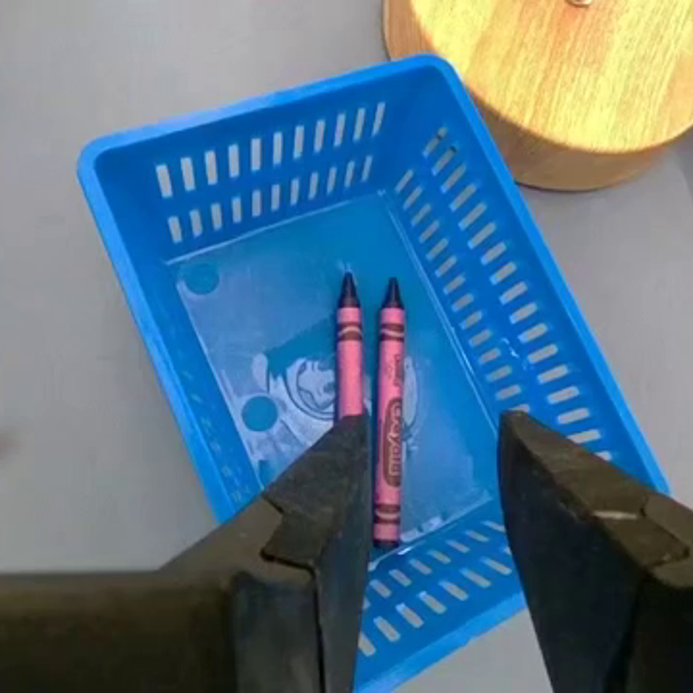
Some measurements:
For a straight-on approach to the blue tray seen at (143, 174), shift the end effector 73 millimetres left and 39 millimetres up.
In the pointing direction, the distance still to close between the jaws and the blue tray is 82 millimetres.
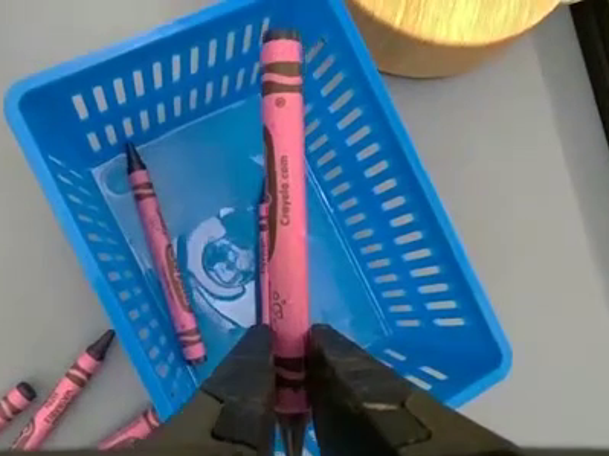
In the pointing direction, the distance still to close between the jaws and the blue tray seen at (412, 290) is 84 millimetres.
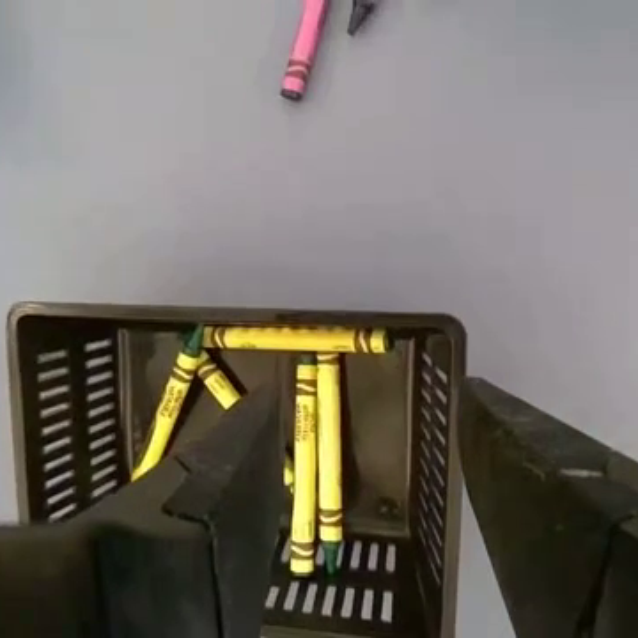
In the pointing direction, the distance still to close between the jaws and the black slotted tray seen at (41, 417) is 89 millimetres.
